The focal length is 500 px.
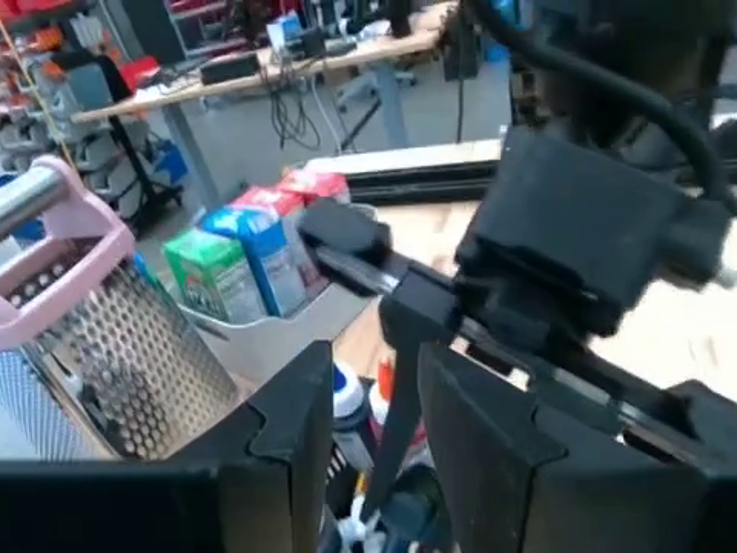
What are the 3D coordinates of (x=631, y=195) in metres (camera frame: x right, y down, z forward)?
(0.067, -0.021, 0.132)

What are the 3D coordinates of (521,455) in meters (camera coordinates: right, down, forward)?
(0.018, 0.022, 0.061)

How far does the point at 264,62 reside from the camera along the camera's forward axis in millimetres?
2125

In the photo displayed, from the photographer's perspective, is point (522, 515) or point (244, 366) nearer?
point (522, 515)

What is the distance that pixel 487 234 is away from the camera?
0.142 m

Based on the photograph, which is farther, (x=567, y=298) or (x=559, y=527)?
(x=567, y=298)

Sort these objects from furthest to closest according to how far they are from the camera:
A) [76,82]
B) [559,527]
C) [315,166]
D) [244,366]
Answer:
[76,82] → [315,166] → [244,366] → [559,527]

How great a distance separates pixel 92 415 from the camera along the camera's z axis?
297mm

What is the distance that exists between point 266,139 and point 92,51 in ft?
4.594

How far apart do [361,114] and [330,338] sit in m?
3.352

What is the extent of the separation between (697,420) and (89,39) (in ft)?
10.433

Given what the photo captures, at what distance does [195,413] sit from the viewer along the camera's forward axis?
37.7cm

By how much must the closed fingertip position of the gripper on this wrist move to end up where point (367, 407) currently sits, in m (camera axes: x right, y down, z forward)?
(-0.003, 0.057, 0.184)

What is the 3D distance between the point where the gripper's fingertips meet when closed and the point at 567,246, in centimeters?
6.3

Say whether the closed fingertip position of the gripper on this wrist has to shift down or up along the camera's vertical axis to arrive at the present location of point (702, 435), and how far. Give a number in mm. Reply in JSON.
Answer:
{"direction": "down", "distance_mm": 27}

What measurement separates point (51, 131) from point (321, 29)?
5.346 feet

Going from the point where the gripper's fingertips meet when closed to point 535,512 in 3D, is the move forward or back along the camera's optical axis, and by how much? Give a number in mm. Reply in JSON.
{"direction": "back", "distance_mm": 51}

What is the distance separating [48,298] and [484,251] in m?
0.246

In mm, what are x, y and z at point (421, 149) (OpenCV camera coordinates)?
(81, -198, 788)

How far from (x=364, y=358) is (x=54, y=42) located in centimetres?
287.6

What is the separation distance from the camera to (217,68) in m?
2.117

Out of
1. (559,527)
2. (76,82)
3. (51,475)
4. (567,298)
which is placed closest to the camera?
(51,475)

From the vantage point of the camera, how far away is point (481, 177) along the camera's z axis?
0.652 metres

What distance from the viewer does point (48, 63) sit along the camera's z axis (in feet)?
7.907

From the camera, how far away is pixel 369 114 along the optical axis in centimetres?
354.5

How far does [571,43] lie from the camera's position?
16.0cm

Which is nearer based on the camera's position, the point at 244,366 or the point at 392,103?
the point at 244,366
